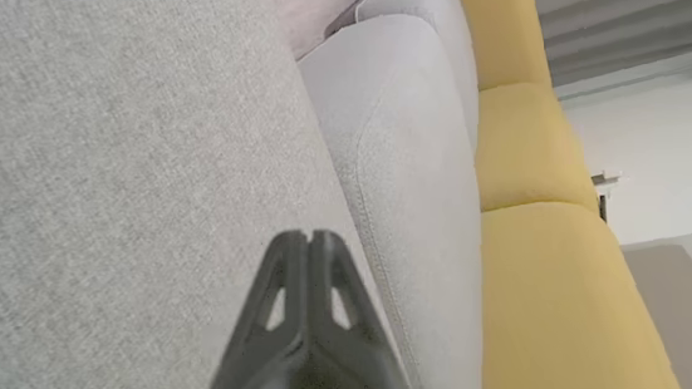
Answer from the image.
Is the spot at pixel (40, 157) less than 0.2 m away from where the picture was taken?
Yes.
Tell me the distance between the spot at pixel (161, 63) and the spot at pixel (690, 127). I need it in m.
About 2.823 m.
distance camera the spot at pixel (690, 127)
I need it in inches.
About 102.9 in.
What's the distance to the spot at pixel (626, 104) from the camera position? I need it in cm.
About 308.2 cm.
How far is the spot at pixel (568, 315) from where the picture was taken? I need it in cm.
About 124.3 cm.
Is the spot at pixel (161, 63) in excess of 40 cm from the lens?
No.
